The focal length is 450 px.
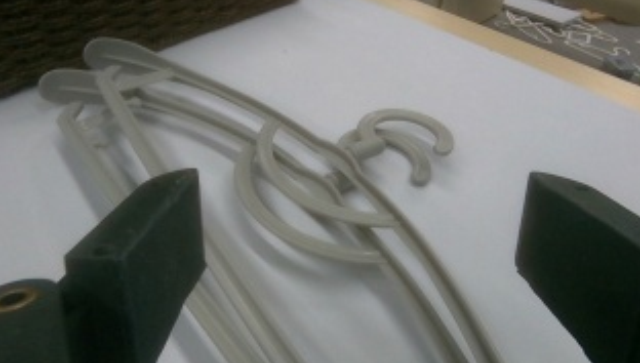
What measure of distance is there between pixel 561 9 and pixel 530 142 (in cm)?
224.6

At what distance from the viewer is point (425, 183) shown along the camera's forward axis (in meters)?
0.290

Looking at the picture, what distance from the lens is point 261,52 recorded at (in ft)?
1.341

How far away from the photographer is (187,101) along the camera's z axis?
1.134 ft

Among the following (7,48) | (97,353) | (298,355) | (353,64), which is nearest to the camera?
(97,353)

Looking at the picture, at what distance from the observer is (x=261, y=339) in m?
0.208

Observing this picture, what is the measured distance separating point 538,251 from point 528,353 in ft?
0.463

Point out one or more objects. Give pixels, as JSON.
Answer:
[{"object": "hangers", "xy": [296, 175]}]

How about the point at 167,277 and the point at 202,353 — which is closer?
the point at 167,277

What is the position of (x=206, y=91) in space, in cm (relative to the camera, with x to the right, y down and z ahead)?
(-9.2, -7.3, 35.6)

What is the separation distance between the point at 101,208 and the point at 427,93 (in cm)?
26.1

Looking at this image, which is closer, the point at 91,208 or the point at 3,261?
the point at 3,261

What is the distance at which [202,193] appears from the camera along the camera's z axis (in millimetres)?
275

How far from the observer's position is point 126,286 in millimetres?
67

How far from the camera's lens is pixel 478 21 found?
2.060 m

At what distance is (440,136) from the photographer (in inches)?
11.73

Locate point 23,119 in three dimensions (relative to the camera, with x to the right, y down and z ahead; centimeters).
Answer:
(-21.5, -4.5, 31.8)

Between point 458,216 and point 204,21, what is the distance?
0.995 ft
